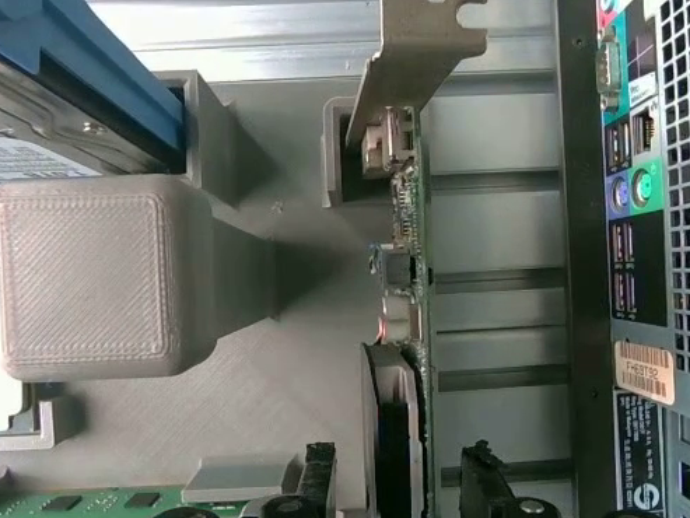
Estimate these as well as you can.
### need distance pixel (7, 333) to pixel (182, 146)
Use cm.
11.2 cm.

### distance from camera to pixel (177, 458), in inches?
8.5 in.

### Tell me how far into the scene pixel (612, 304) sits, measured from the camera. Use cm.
19.7 cm.

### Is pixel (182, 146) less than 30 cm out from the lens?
Yes.

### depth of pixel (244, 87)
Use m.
0.221 m.

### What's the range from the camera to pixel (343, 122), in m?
0.180 m.

